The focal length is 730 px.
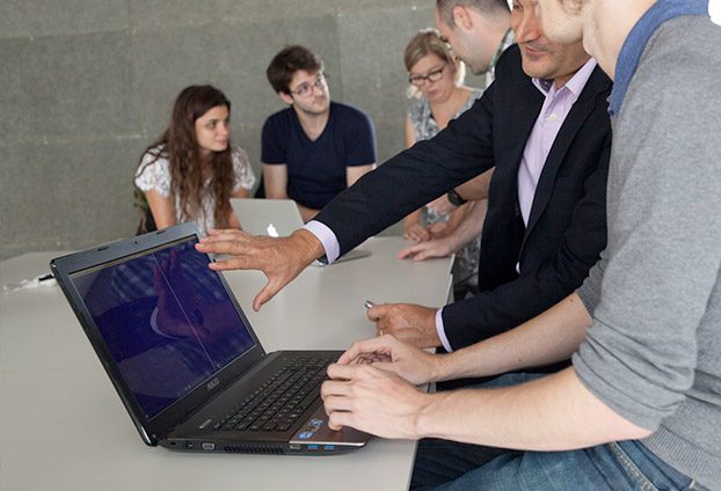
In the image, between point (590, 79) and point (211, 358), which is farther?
point (590, 79)

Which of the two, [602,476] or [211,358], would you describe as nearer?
[602,476]

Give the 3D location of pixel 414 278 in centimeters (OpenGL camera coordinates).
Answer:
(17, -10, -223)

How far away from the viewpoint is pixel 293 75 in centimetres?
387

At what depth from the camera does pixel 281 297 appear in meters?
2.10

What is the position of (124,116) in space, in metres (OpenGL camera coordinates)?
(-1.58, 0.87, -4.89)

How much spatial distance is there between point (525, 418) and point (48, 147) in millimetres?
4821

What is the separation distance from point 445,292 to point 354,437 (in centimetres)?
102

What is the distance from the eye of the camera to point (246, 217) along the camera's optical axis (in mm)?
2742

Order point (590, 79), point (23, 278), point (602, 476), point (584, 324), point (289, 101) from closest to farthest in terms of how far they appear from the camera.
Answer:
point (602, 476) → point (584, 324) → point (590, 79) → point (23, 278) → point (289, 101)

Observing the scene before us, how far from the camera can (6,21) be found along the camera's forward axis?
482cm

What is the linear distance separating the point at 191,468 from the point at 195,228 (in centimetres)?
53

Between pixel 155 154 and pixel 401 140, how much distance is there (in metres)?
1.66

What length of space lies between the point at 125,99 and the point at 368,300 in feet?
11.5

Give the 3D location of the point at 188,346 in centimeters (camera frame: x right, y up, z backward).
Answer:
(-29, -17, -123)

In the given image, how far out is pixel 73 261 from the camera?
110 centimetres

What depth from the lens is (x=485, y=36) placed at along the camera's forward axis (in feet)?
9.89

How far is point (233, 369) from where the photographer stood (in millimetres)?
1321

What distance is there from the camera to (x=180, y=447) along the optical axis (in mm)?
1064

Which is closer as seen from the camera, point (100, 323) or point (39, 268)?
point (100, 323)

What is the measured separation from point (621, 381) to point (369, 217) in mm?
996

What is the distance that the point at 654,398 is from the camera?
777mm

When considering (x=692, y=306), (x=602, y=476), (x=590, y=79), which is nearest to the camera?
(x=692, y=306)
